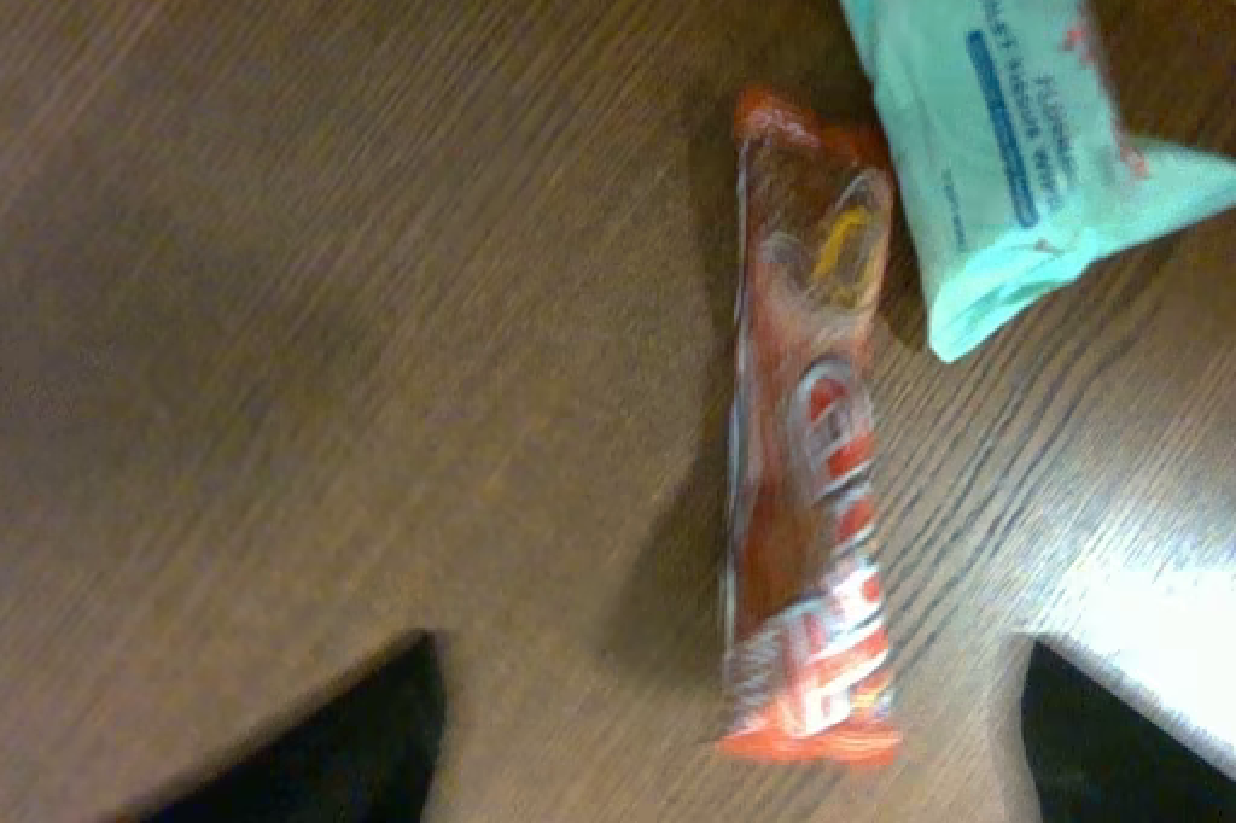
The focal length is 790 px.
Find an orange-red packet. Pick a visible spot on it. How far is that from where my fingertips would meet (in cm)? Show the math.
Where the fingertips would meet: pixel (725, 673), depth ≈ 9.5 cm
Orange-red packet: pixel (807, 643), depth ≈ 19.9 cm
Forward = object depth − fingertip depth = 19.9 − 9.5 = 10.4 cm
Right of the fingertips ≈ 2.1 cm
Down from the fingertips ≈ 3.1 cm
Total distance = √(forward² + right² + down²) = √(10.4² + 2.1² + 3.1²) = 11.1 cm
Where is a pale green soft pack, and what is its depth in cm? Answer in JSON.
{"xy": [1036, 191], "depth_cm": 20.0}
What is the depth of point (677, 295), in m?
0.231
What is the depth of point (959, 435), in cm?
24.1
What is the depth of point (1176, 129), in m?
0.251
